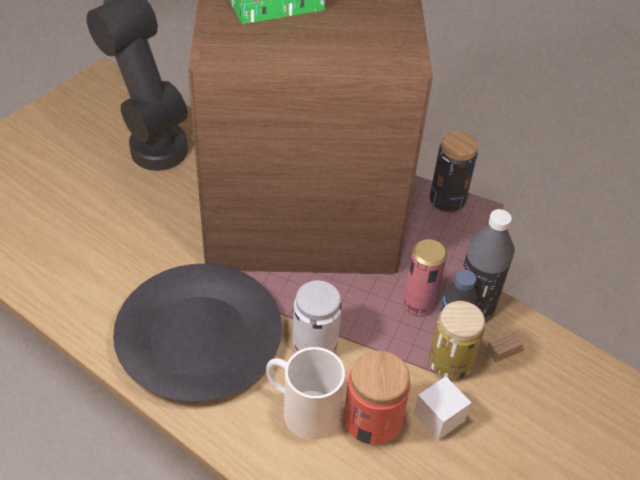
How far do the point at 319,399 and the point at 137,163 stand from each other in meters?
0.646

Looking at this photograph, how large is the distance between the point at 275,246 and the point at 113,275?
0.274 meters

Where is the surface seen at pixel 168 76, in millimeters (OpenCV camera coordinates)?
(-523, -565, 3000)

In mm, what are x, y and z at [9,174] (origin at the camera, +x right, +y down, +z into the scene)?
(-561, -118, 1569)

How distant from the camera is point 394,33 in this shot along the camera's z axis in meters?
1.209

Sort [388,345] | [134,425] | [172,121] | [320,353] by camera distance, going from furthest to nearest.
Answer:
[134,425] > [172,121] > [388,345] > [320,353]

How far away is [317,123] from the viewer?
1.200 metres

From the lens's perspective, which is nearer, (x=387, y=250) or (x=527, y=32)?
(x=387, y=250)

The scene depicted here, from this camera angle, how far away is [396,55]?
1.176 metres

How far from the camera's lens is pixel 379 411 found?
1.171 metres

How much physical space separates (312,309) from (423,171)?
61.74 inches

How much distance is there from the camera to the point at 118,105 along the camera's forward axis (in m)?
1.706

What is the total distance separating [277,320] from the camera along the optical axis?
1.354 m

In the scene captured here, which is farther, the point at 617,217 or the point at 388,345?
the point at 617,217

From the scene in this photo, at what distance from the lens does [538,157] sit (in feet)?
9.236

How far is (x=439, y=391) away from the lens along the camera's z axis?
1.249m

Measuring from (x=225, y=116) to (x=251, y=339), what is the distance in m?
0.360
